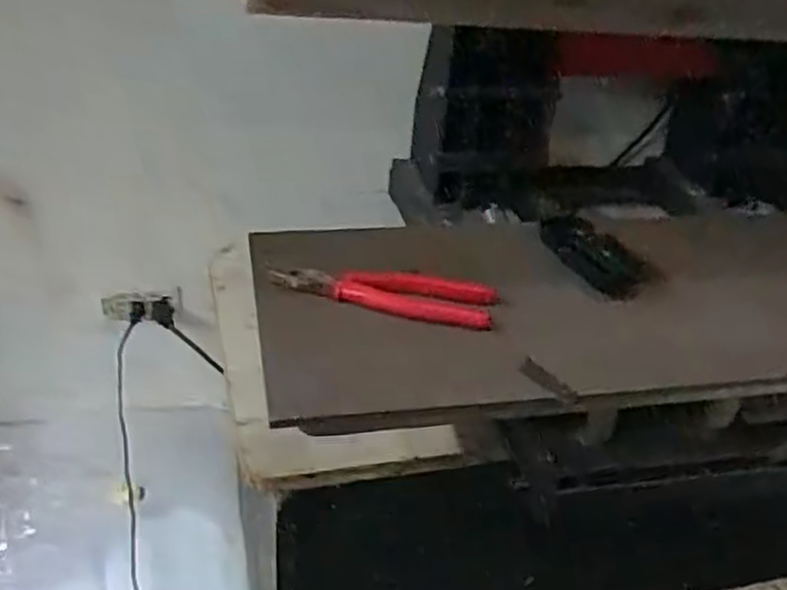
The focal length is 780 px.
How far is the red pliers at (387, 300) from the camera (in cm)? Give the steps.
Edge pixels: (268, 270), (494, 305)
Physical span parallel to the image plane ≈ 18.7 cm
Apparent span = √((494 - 268)² + (305 - 270)²) = 229 px
Depth = focal length · physical span / apparent span = 780 · 18.7 / 229 = 63.7 cm
